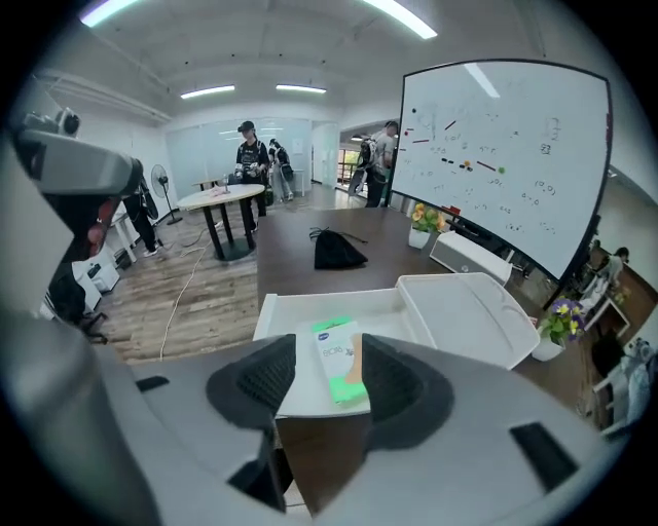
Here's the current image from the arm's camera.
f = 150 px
**What is the direct line distance between the spot at (356, 210) and the open white box at (307, 307)?**
about 72 cm

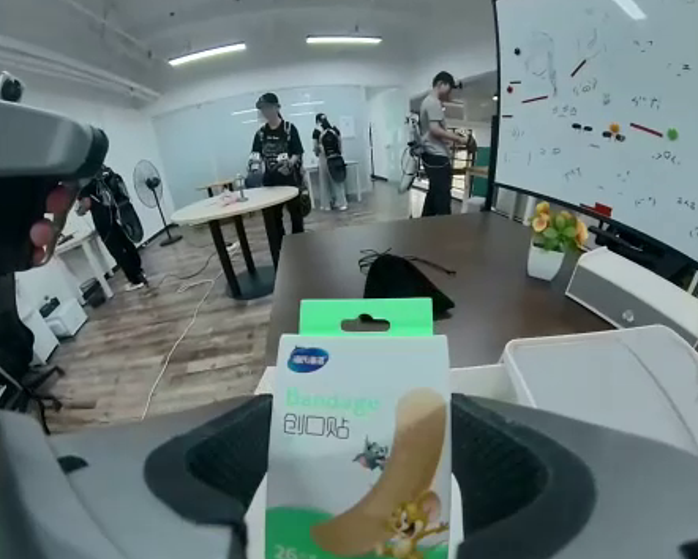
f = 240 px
**What is the direct line distance between the blue oval logo at (310, 351) and the spot at (364, 365)?**
about 2 cm

